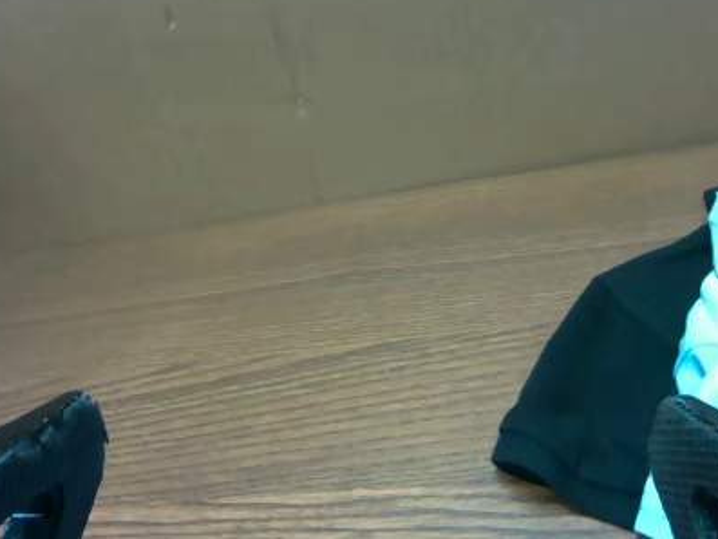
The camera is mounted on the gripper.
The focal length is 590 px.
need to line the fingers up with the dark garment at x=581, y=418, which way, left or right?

right

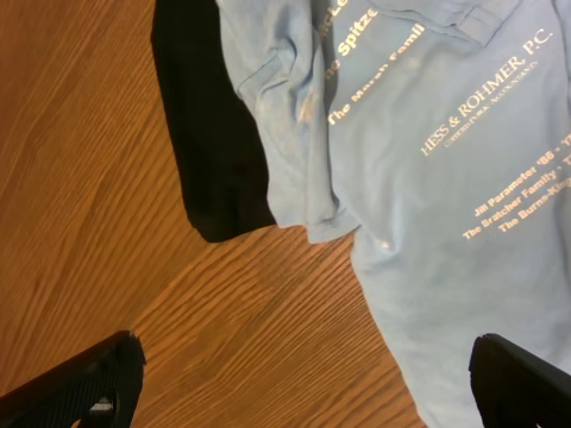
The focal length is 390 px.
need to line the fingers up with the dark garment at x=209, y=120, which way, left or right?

left

